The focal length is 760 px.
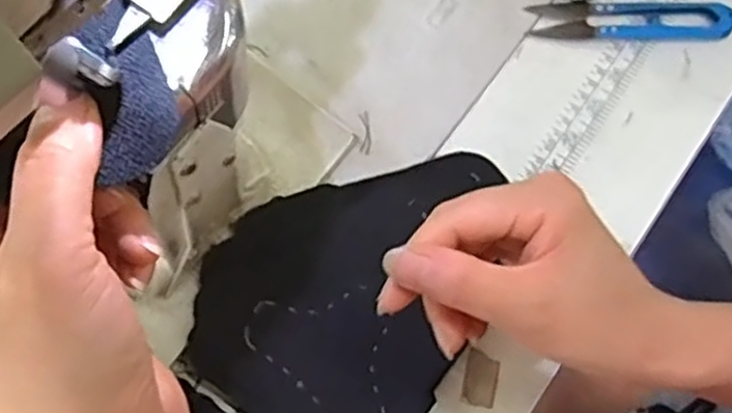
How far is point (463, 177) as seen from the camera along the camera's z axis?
41.5 cm

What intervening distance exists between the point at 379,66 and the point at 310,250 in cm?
12.0

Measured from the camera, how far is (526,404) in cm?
37.9

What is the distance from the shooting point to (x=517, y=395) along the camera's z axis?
0.379 meters

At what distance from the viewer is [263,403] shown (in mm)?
368

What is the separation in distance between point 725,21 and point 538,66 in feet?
0.366

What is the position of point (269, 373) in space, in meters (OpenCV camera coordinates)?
(-0.049, 0.082, 0.370)

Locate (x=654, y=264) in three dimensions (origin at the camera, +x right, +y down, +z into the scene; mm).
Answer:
(266, 54, 726)

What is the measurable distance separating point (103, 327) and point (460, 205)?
157mm

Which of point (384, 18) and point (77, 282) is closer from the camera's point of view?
point (77, 282)

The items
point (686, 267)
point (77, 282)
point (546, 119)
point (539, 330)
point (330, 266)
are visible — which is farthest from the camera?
point (686, 267)

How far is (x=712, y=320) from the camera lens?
1.015 feet

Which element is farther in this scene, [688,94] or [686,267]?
[686,267]

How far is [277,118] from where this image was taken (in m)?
0.408

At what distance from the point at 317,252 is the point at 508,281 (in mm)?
126

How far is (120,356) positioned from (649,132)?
339 millimetres

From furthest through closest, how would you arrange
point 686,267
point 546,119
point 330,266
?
1. point 686,267
2. point 546,119
3. point 330,266

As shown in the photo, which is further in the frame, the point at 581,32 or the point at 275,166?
the point at 581,32

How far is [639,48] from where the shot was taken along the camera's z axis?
453mm

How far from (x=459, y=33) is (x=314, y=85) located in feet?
0.307

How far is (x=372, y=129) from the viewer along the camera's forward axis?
16.65 inches

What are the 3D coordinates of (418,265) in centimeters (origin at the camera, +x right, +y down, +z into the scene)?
(1.9, 2.2, 29.0)

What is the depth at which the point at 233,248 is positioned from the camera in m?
0.384
